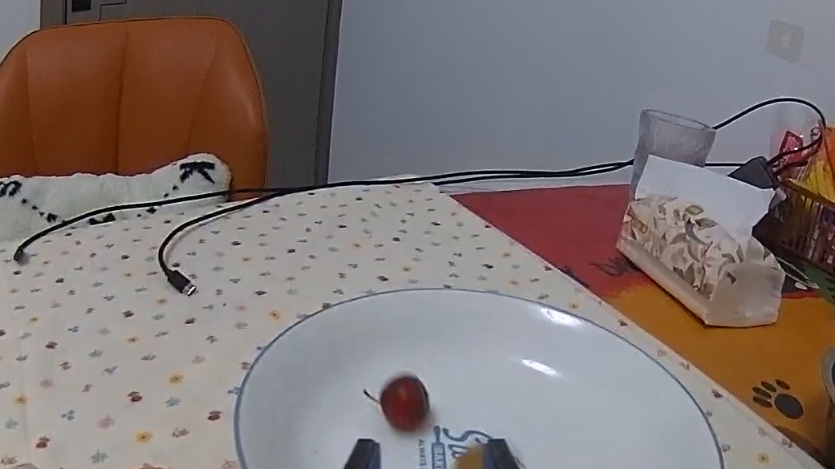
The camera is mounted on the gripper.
Prompt: Any idea how wide the red cherry tomato is? A rough figure will do.
Response: 1in

Prompt: depth of the white plate
(A) 23in
(B) 33in
(C) 12in
(D) 17in
Response: (C)

Prompt: Find the distance between the floral tablecloth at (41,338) and the white plate at (602,386).
(A) 13in
(B) 20in
(C) 32in
(D) 8in
Response: (A)

